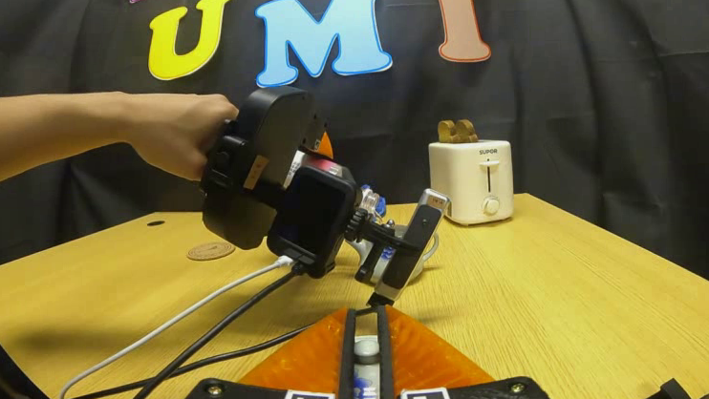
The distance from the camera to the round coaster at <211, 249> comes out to 51.1 cm.
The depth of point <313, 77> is 70.0 cm.
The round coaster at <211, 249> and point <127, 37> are 89.7 cm apart.
